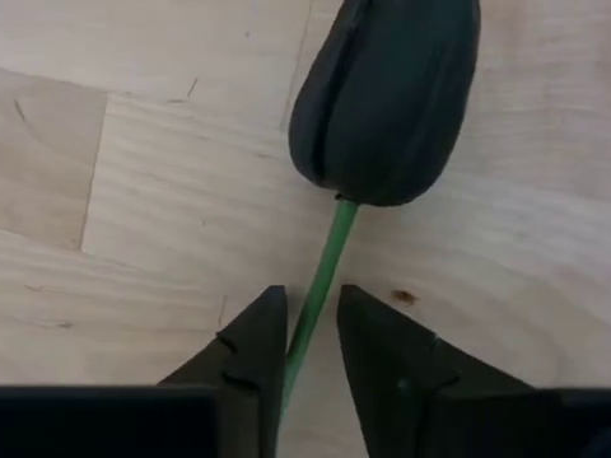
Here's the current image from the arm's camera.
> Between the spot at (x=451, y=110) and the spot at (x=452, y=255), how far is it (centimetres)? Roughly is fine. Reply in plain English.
It's about 3 cm.
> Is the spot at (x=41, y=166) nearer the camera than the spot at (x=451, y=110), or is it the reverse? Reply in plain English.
Closer: the spot at (x=451, y=110)
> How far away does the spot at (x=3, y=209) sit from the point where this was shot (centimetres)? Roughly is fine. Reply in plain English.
Close to 10 cm.
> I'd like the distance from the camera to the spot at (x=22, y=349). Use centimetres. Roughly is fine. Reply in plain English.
It's 10 cm away.
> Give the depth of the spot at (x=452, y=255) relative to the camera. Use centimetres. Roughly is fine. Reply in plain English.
About 9 cm from the camera.
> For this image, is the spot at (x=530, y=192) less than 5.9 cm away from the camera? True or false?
False.
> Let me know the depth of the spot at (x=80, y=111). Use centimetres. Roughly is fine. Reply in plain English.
Approximately 9 cm.
